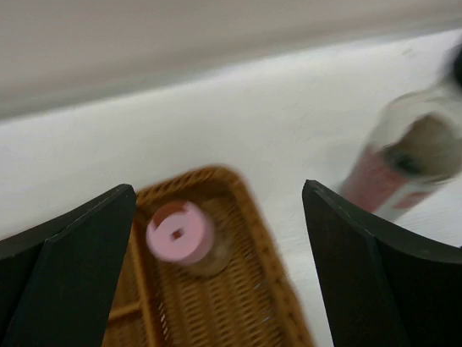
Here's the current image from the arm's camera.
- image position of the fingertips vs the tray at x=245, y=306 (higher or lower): higher
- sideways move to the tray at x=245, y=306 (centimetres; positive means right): +2.2
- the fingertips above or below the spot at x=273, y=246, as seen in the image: above
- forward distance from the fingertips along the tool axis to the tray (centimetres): 1.1
